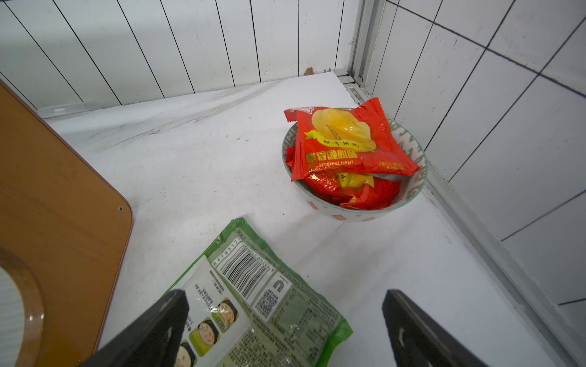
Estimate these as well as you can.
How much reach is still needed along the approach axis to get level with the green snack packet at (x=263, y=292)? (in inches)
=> 1.6 in.
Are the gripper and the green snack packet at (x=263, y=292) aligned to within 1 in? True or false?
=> False.
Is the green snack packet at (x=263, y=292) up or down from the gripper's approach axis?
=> Down.
